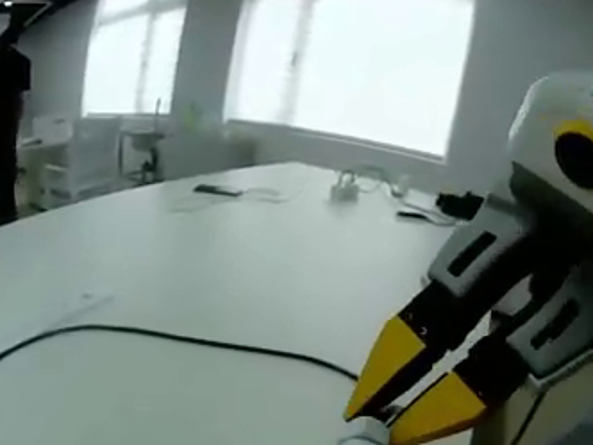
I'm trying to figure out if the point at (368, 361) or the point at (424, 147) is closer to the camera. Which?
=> the point at (368, 361)
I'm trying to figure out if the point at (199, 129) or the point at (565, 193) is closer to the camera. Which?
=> the point at (565, 193)
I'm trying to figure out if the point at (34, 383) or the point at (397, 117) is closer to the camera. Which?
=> the point at (34, 383)
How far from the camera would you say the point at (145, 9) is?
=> around 3.44m
